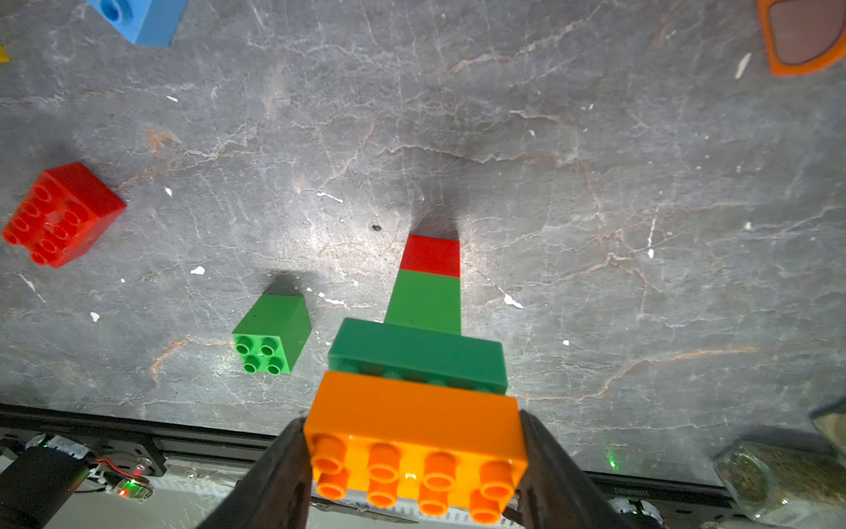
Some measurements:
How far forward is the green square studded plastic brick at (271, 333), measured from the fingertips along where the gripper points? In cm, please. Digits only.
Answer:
8.3
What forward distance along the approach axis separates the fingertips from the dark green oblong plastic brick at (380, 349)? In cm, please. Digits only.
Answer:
2.0
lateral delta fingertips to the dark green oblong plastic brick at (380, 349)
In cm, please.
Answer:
left: 1.3
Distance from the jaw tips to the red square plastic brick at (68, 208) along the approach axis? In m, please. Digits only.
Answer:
0.101
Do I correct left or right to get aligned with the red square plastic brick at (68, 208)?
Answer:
left
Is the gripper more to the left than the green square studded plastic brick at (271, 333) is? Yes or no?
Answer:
No.
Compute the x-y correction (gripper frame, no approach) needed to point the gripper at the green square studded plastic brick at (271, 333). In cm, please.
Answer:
left: 9.0 and down: 3.0
